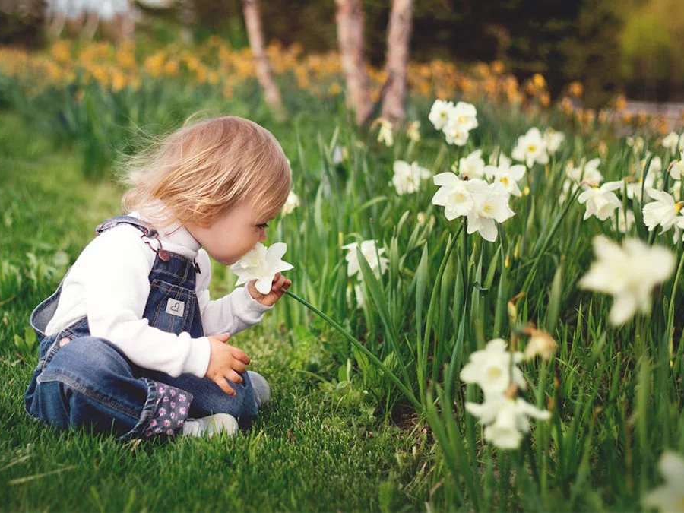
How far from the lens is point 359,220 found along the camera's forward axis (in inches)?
96.6

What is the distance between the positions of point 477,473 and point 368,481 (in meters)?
0.28

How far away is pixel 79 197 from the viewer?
463 centimetres

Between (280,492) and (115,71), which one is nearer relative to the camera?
(280,492)

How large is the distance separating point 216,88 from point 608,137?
356 cm

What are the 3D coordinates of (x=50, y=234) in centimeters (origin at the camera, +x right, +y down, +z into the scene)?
(-141, -11, 345)

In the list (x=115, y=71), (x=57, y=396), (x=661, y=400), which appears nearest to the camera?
(x=661, y=400)

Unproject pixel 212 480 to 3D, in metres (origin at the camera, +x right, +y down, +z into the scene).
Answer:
(-0.28, 0.48, 1.54)

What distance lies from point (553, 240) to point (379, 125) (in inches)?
88.2

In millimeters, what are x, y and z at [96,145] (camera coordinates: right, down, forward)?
(-1767, -798, 5122)

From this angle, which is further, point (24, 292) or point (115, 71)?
point (115, 71)

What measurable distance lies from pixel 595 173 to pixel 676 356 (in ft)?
2.98

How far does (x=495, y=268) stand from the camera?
1704mm

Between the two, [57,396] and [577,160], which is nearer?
[57,396]

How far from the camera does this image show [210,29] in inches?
621

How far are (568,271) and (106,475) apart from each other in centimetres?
135

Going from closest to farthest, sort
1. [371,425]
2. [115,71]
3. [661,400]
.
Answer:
1. [661,400]
2. [371,425]
3. [115,71]

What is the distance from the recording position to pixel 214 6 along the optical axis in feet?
55.6

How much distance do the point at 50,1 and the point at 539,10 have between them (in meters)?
23.4

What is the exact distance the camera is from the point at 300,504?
4.94 feet

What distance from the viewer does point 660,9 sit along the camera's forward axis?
22.2m

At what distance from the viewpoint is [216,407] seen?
1.84m

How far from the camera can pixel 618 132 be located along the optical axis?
546 centimetres
